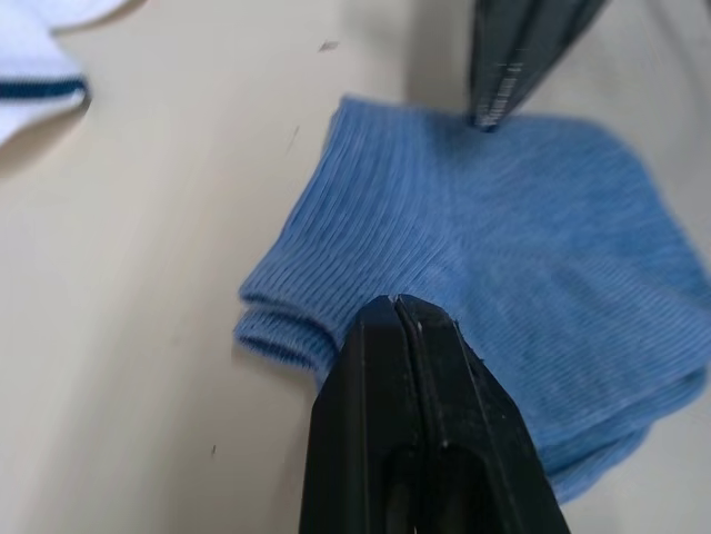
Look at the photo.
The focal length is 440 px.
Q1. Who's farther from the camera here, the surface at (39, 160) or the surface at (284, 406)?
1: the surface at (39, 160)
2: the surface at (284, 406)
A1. 1: the surface at (39, 160)

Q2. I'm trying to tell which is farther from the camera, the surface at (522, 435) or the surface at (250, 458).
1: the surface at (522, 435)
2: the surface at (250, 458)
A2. 2: the surface at (250, 458)

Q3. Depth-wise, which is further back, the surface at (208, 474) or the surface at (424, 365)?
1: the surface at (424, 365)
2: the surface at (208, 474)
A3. 2: the surface at (208, 474)

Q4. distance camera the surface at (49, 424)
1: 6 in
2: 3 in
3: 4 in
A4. 3: 4 in

